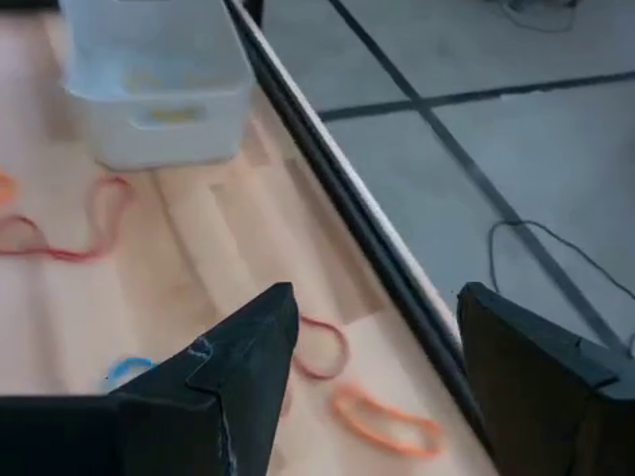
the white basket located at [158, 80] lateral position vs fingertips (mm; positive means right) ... -198
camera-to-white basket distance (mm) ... 445
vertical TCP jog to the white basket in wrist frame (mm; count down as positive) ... -42
